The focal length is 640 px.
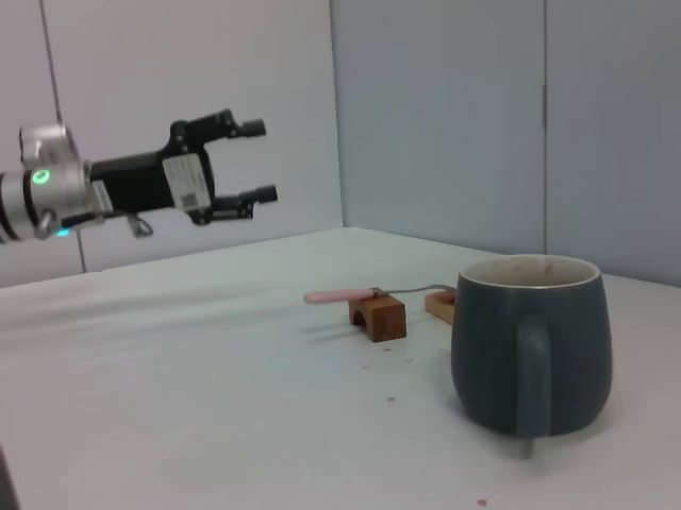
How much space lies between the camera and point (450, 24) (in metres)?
0.809

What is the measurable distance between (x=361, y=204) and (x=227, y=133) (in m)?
0.478

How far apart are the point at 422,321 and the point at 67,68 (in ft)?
1.856

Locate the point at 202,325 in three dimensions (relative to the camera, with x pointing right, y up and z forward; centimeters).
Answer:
(-13.5, -6.5, 60.1)

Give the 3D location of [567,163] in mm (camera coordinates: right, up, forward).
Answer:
(239, 102, 705)

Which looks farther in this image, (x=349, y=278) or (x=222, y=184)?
(x=222, y=184)

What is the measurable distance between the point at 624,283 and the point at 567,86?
8.50 inches

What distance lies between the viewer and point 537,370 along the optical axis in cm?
31.9

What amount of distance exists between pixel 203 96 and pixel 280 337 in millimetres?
487

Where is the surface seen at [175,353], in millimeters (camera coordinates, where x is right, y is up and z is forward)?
(-142, -80, 534)

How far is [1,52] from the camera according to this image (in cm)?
77.4

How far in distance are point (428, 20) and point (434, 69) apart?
6.2cm

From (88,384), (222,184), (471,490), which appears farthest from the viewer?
(222,184)

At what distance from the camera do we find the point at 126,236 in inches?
34.87

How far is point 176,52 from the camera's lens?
88.2cm

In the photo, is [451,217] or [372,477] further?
[451,217]

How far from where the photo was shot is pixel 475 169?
2.688 feet

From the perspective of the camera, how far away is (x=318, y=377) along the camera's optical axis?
0.463m

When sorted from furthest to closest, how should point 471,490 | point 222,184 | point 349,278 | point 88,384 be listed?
1. point 222,184
2. point 349,278
3. point 88,384
4. point 471,490

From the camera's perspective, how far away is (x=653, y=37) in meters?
0.606

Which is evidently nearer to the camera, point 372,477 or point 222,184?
point 372,477

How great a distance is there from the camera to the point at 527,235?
2.520 feet

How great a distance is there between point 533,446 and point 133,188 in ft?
1.313
